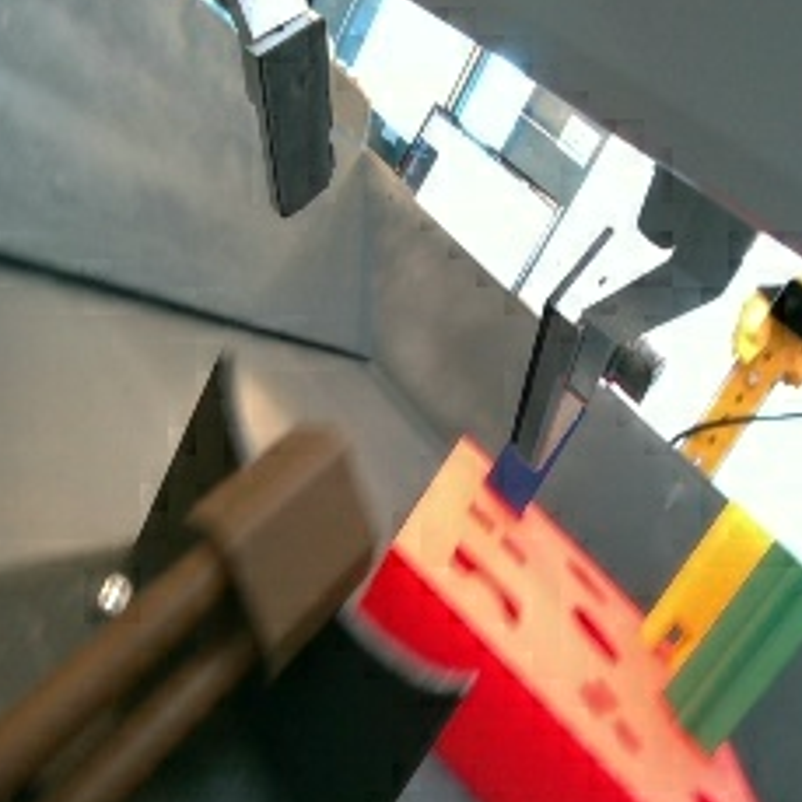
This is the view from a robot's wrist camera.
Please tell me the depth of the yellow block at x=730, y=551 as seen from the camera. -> ~0.368 meters
